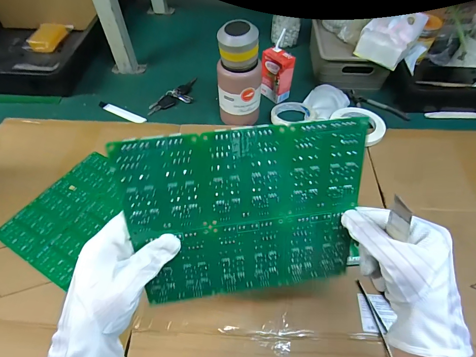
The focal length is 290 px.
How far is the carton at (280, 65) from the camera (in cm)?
66.6
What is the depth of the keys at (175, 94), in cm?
71.3
